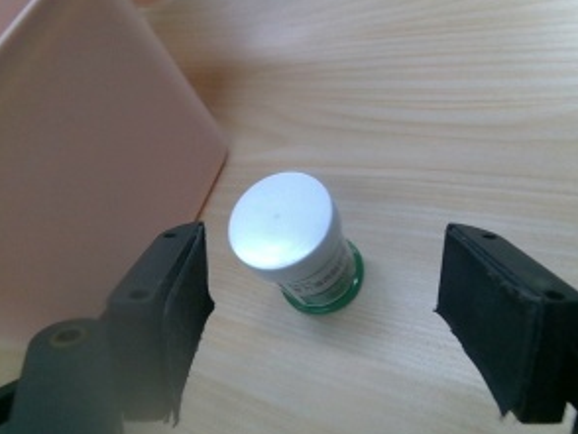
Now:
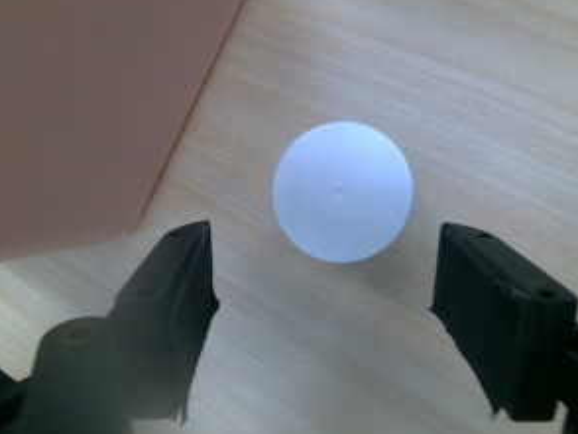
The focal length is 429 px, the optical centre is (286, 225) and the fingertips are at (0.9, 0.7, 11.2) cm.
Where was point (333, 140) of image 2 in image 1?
[271, 187]
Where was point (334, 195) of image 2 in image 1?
[274, 220]
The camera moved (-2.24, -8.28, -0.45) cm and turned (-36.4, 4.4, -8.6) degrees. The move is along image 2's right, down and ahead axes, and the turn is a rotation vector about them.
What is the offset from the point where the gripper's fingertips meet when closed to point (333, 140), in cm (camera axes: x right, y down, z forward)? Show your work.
In image 1: (271, 187)
Lens distortion: small
With the camera's turn undone = (271, 187) rotated by (36.4, -4.4, 8.6) degrees = (260, -160)
Disparity in y = -160 − 140 = -300 px
Pixels from centre = -160 − 225 = -385 px
Depth = (focal length × move down − pixels from centre × move ahead) ÷ disparity = (429 × (-8.28) − (-385) × (-0.45)) ÷ (-300) = (-3552.12 − 173.25) ÷ (-300) = -3725.37 ÷ (-300) = 12.4 cm
Right of the camera = (x − centre x) × depth ÷ focal length = (333 − 286) × 12.4 ÷ 429 = 1.4 cm
Down from the camera = (y − centre y) × depth ÷ focal length = (140 − 225) × 12.4 ÷ 429 = -2.5 cm
Offset = (right, down, depth) − fingertips = (1.4, -2.5, 12.4) − (0.9, 0.7, 11.2) = (0.5, -3.2, 1.2) cm
Is that point where the fingertips would close? no
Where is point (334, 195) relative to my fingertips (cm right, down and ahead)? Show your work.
In image 1: (274, 220)
Lens distortion: small
With the camera's turn undone = (274, 220) rotated by (36.4, -4.4, 8.6) degrees = (258, -104)
Disparity in y = -104 − 195 = -299 px
Pixels from centre = -104 − 225 = -329 px
Depth = (focal length × move down − pixels from centre × move ahead) ÷ disparity = (429 × (-8.28) − (-329) × (-0.45)) ÷ (-299) = (-3552.12 − 148.05) ÷ (-299) = -3700.17 ÷ (-299) = 12.4 cm
Right of the camera = (x − centre x) × depth ÷ focal length = (334 − 286) × 12.4 ÷ 429 = 1.4 cm
Down from the camera = (y − centre y) × depth ÷ focal length = (195 − 225) × 12.4 ÷ 429 = -0.9 cm
Offset = (right, down, depth) − fingertips = (1.4, -0.9, 12.4) − (0.9, 0.7, 11.2) = (0.5, -1.6, 1.2) cm
Is that point where the fingertips would close? no
